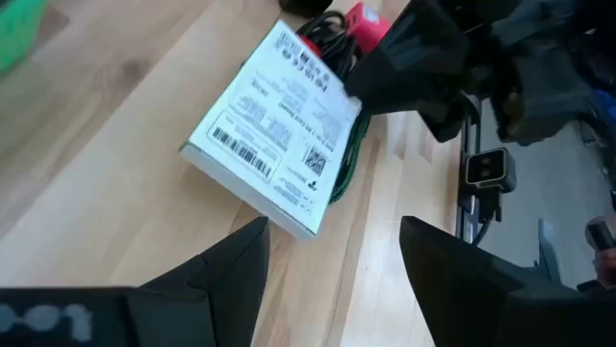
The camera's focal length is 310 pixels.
**Question:** Which one is less deep in the scene, the surface at (577, 109) or the surface at (197, 306)?
**Answer:** The surface at (197, 306).

**Question:** What's the as-the-crow-flies distance from the surface at (167, 30) to the surface at (187, 80)?
**Answer:** 0.036 m.

**Question:** Would you say the surface at (72, 270) or the surface at (595, 248) is farther from the camera?
**Answer:** The surface at (595, 248).

**Question:** What's the distance from my viewpoint to the surface at (187, 80)?
**Answer:** 0.202 m.

**Question:** Tell me how far into the scene the surface at (166, 32) sits, measured from the camera.
**Answer:** 0.202 m.

**Question:** For the log: distance between the surface at (72, 270) and the surface at (166, 32)?
**Answer:** 0.150 m.

**Question:** Report the depth value at the surface at (167, 30).
**Answer:** 0.203 m.

